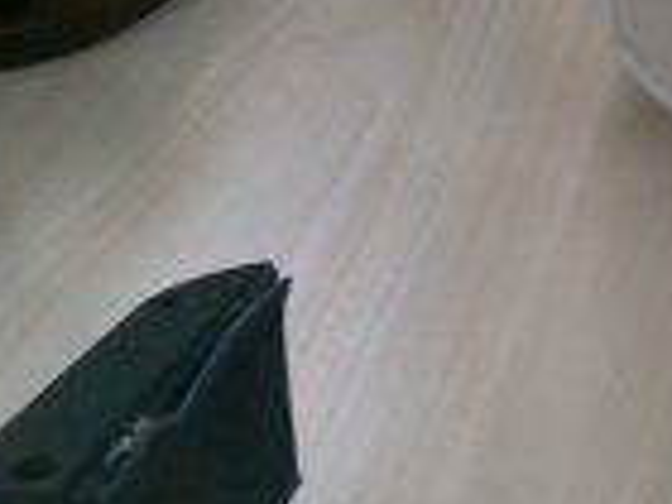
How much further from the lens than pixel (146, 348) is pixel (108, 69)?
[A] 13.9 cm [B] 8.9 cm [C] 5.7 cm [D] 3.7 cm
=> [A] 13.9 cm
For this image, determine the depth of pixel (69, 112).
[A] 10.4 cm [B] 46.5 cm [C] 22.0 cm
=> [C] 22.0 cm
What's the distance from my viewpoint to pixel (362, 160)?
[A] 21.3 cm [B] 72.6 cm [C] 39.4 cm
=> [A] 21.3 cm
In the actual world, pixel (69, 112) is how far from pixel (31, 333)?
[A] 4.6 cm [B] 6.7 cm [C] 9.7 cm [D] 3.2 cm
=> [A] 4.6 cm
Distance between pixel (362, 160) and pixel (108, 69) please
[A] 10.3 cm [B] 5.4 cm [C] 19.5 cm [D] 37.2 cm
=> [B] 5.4 cm
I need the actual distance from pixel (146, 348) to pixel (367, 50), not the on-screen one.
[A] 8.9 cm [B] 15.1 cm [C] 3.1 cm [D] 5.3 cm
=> [B] 15.1 cm
